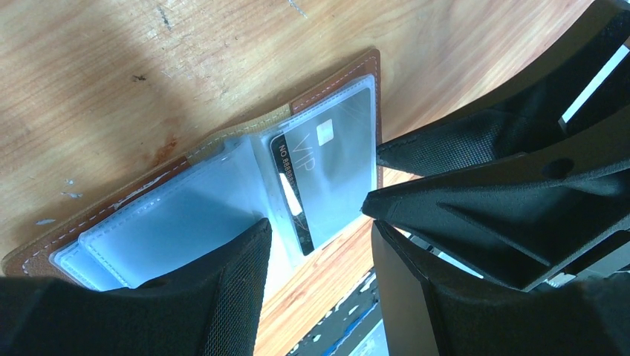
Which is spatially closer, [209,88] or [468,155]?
[209,88]

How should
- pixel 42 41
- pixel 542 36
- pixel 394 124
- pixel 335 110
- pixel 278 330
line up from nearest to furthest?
pixel 42 41
pixel 335 110
pixel 394 124
pixel 278 330
pixel 542 36

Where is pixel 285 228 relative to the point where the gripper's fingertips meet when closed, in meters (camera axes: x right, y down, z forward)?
(-0.017, 0.005, 0.010)

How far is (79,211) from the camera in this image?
10.0cm

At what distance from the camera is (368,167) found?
17.9cm

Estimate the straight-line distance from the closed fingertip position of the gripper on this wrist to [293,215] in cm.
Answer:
1.6

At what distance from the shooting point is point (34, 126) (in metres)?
0.083

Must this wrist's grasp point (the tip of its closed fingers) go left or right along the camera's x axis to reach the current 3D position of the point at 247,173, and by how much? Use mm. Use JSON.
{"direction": "left", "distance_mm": 29}

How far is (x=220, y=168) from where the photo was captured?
0.391ft

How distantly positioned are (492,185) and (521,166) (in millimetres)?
12

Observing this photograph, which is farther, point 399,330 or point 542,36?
point 542,36

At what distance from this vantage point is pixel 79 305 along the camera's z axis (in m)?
0.037

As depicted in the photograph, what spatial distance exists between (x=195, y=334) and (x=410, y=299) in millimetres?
51

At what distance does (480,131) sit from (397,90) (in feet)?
0.164

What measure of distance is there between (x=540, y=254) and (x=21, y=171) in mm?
177

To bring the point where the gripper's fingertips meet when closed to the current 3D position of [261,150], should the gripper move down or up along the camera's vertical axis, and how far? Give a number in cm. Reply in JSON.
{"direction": "up", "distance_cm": 3.1}

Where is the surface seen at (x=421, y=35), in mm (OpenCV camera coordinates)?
(54, -78, 170)

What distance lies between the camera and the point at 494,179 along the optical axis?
0.120 m

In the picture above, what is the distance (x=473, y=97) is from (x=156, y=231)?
0.784 ft

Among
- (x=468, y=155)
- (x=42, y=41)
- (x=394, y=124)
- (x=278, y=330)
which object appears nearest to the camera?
(x=42, y=41)

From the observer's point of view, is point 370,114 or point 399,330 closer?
point 399,330

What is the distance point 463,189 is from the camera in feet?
0.418

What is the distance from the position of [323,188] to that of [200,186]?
0.064m

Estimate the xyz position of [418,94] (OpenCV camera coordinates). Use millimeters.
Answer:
(60, -53, 196)

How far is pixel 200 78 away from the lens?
0.105 m

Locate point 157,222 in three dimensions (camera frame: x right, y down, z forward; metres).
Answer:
(-0.057, 0.014, 0.111)

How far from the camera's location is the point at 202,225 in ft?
0.407
